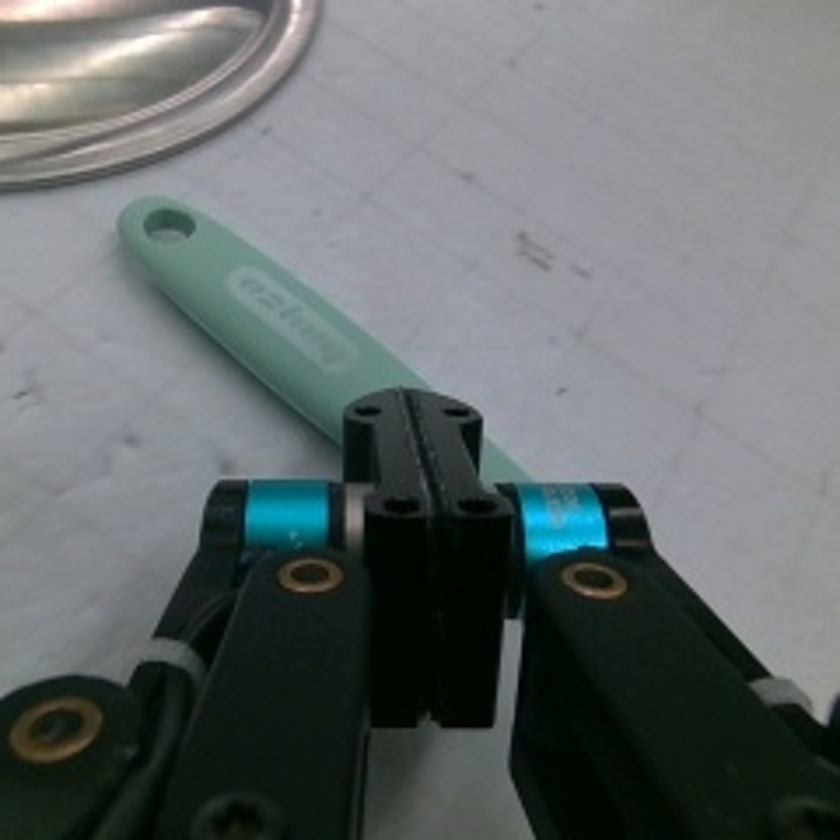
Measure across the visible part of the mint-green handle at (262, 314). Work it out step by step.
Physical size ~ 1.5 cm
Edges: (231, 353), (294, 277)
Apparent size = sqrt((294 - 231)**2 + (353 - 277)**2) = 99 px
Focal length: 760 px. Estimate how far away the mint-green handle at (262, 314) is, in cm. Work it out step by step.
Distance from the camera = focal length * physical size / apparent size = 760 * 1.5 / 99 = 11.5 cm
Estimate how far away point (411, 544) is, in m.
0.071
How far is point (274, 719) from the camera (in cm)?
5.0
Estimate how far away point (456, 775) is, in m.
0.096
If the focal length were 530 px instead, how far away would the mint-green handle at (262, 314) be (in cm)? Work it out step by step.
Distance from the camera = focal length * physical size / apparent size = 530 * 1.5 / 99 = 8.0 cm
